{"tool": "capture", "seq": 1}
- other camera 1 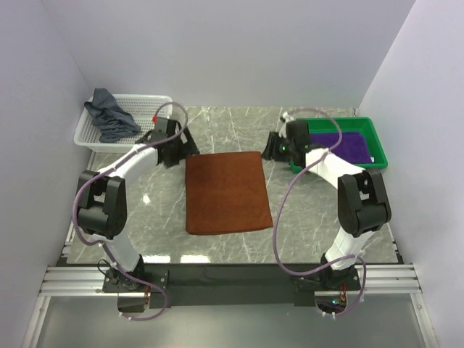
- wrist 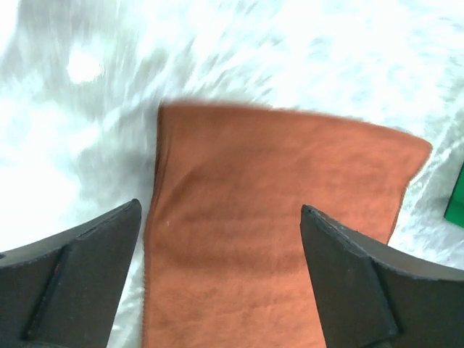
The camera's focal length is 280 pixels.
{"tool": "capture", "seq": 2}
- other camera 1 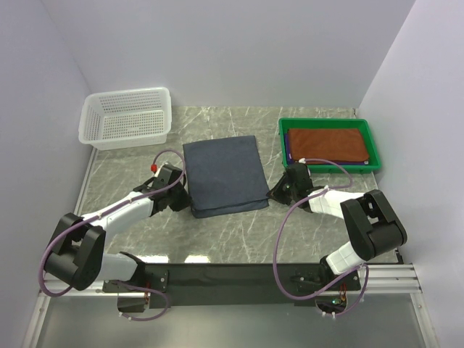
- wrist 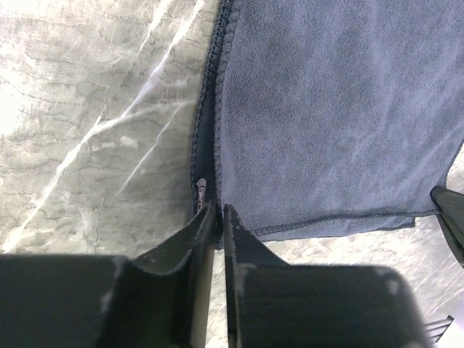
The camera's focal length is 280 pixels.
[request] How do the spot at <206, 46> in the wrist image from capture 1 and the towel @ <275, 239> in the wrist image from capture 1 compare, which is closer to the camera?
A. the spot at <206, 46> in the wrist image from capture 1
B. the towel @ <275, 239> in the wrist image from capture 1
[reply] A
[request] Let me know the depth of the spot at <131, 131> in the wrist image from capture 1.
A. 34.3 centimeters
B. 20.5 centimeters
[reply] B
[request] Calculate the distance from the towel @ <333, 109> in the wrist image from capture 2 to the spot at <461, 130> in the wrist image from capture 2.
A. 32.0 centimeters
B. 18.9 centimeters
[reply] B
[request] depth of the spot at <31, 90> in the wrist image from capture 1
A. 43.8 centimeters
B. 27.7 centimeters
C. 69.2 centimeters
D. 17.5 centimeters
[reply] D
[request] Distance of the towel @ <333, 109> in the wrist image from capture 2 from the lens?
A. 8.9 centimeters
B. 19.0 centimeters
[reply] B
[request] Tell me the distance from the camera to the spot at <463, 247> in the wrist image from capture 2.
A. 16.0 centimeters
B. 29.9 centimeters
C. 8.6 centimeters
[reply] B
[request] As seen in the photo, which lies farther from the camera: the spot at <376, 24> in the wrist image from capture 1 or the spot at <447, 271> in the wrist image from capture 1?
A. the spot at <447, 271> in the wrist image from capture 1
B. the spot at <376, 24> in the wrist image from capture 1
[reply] B
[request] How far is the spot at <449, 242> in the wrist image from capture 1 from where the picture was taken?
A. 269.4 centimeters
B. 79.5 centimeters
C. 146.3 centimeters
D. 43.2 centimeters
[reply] D
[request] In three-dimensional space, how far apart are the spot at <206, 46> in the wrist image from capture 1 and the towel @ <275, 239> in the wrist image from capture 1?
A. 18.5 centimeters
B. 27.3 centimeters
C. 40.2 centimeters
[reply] A
